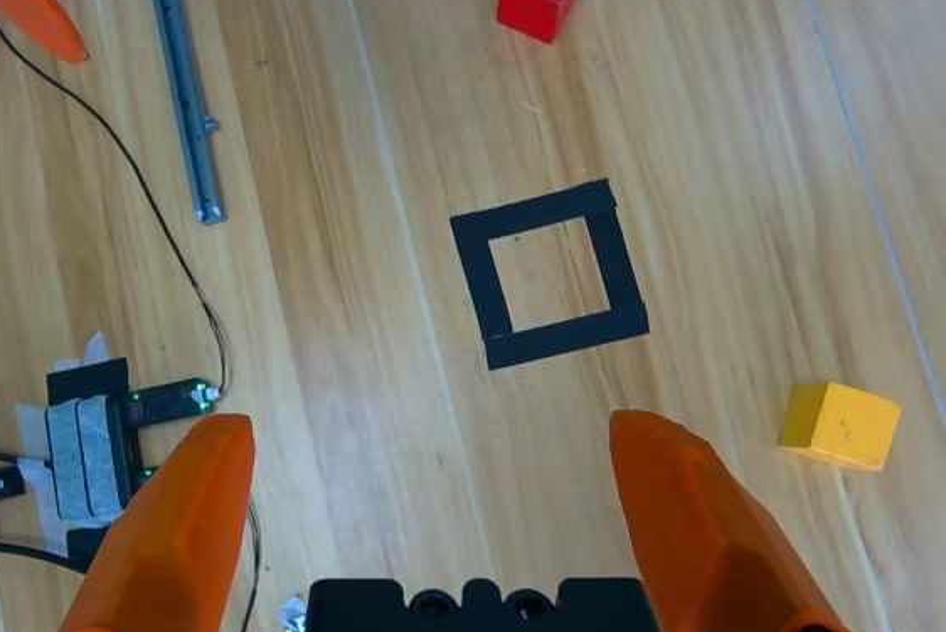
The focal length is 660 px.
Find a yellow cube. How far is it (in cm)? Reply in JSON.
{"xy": [839, 425], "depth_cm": 35.8}
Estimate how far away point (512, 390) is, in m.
0.412
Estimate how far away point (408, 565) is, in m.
0.408
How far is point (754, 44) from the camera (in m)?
0.418
